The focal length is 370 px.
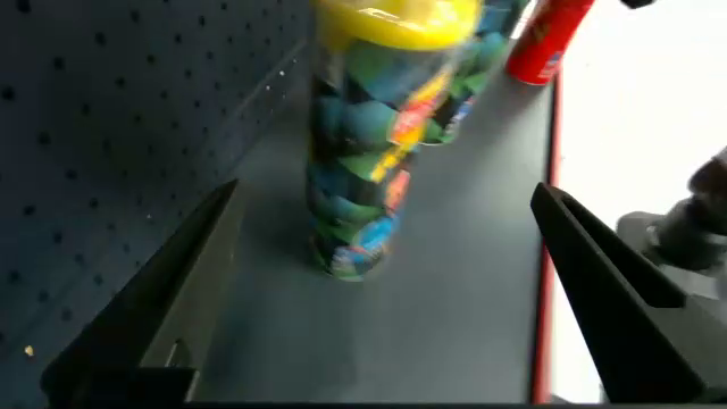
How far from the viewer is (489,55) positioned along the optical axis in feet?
0.893

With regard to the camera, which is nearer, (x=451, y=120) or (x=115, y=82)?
(x=115, y=82)

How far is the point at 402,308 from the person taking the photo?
269 millimetres

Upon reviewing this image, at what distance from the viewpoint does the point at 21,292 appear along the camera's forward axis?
0.181 metres

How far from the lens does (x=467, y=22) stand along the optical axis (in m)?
0.137

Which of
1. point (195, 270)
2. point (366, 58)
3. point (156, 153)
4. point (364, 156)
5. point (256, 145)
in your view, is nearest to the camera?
point (195, 270)

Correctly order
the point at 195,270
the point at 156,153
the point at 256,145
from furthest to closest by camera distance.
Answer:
the point at 256,145 > the point at 156,153 > the point at 195,270

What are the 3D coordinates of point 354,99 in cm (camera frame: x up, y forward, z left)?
(4.7, 15.4, 0.3)

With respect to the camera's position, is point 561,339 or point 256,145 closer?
point 561,339

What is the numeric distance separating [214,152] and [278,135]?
8.3 centimetres

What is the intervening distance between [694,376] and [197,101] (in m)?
0.281

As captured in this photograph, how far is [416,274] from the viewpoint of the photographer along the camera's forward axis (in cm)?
28.6

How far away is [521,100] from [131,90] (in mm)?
411

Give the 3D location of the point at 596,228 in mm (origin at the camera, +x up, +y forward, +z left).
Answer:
(-4, 102, -64)

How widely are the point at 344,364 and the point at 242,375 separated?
0.065 meters

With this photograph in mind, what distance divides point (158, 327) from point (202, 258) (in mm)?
21

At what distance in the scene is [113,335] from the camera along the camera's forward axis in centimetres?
6.9

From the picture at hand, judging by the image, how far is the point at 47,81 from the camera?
0.525 feet

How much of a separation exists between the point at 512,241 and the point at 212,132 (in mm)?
262

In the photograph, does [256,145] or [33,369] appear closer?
[33,369]

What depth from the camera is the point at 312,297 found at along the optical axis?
270mm

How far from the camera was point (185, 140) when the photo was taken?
0.261m

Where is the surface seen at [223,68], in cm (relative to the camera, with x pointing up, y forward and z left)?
(10.6, 27.3, 10.3)
